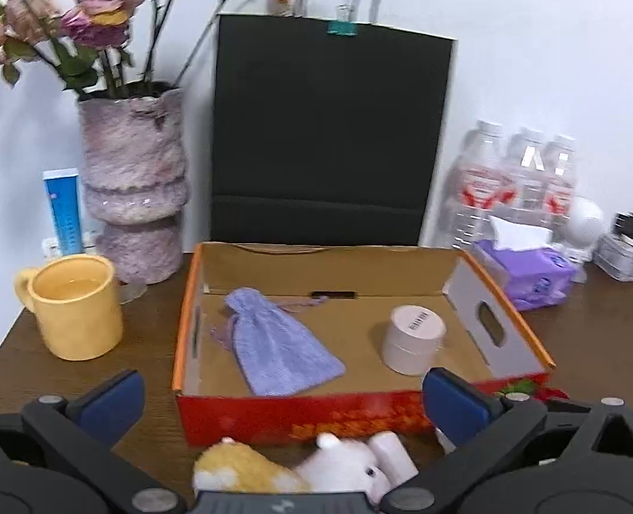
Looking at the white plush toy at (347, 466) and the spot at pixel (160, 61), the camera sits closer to the white plush toy at (347, 466).
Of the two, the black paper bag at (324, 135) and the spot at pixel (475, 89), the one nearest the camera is the black paper bag at (324, 135).
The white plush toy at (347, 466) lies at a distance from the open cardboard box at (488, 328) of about 263 millimeters.
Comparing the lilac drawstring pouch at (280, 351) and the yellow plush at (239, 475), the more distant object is the lilac drawstring pouch.
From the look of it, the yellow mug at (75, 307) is 367 millimeters from the camera.
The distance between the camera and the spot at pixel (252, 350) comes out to 423 millimeters.
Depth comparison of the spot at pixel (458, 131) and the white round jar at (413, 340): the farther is the spot at pixel (458, 131).
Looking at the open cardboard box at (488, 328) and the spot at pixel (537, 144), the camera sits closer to the open cardboard box at (488, 328).
